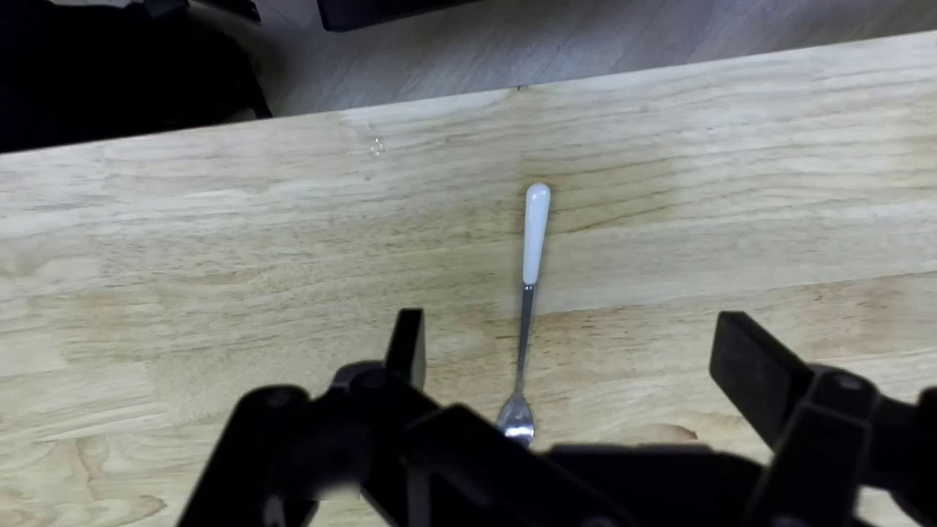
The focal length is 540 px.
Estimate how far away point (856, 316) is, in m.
0.335
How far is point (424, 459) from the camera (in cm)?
9.1
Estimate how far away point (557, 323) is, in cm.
33.8
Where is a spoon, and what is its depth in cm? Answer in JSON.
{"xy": [515, 419], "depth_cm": 34.7}
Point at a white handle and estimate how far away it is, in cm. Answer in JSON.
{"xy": [538, 192], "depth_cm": 30.9}
